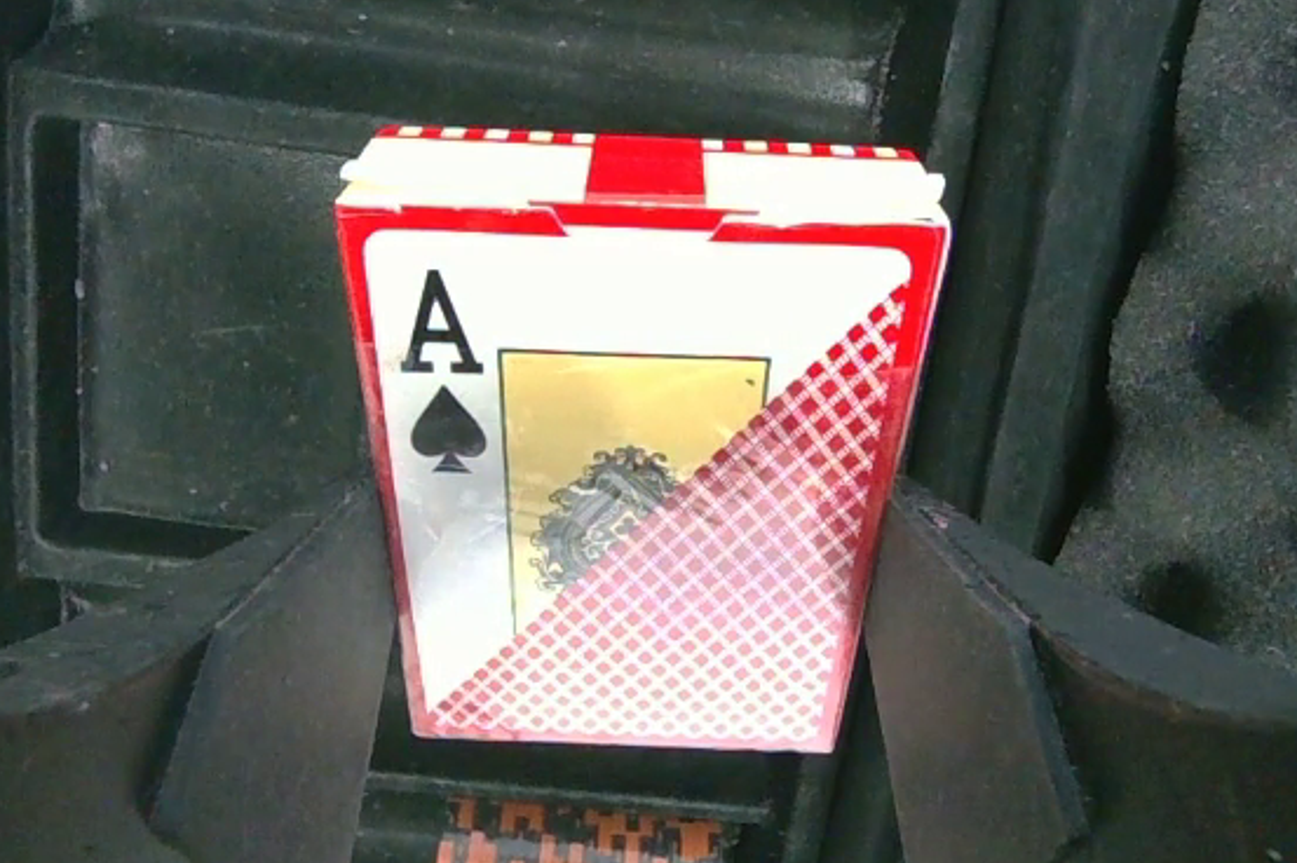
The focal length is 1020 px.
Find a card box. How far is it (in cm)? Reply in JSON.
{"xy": [646, 299], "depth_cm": 10.9}
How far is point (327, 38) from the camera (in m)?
0.217
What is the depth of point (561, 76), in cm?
22.0
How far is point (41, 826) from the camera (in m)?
0.062
